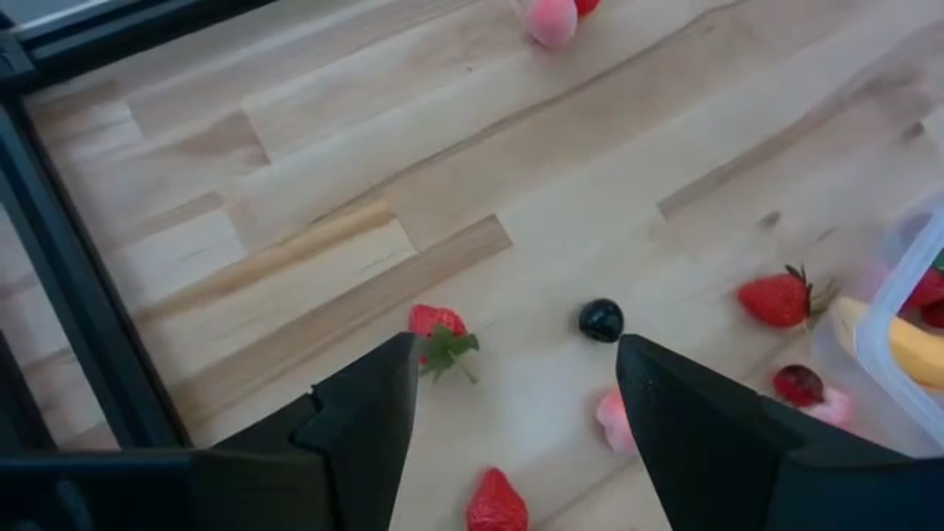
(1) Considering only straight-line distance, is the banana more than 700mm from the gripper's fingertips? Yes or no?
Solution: No.
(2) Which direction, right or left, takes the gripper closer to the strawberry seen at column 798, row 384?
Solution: right
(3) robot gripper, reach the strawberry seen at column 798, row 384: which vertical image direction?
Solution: down
